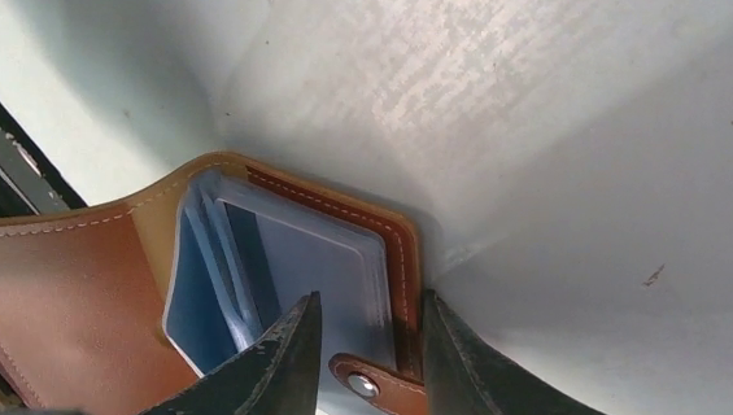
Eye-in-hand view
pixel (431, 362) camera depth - 12.2 cm
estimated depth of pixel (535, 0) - 9.4 cm
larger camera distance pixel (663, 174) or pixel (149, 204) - Pixel (149, 204)
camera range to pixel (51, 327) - 16.9 cm
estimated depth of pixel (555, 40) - 9.5 cm
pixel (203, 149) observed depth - 17.7 cm
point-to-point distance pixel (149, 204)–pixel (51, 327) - 5.6 cm
